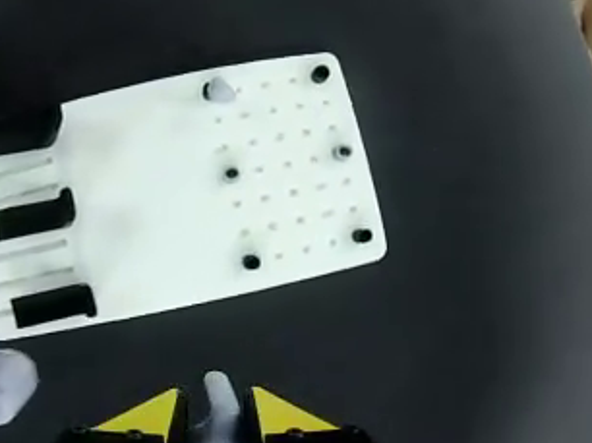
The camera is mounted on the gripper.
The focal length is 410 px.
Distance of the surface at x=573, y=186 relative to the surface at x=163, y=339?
413 millimetres.
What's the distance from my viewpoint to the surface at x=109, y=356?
253 millimetres.
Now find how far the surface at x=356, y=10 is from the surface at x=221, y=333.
276 millimetres.
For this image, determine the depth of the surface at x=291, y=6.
295 millimetres.
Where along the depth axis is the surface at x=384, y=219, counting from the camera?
302 millimetres.
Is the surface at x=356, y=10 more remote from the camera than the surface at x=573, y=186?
No.
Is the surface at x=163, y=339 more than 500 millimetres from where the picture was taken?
No.
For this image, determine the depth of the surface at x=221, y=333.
272 millimetres.
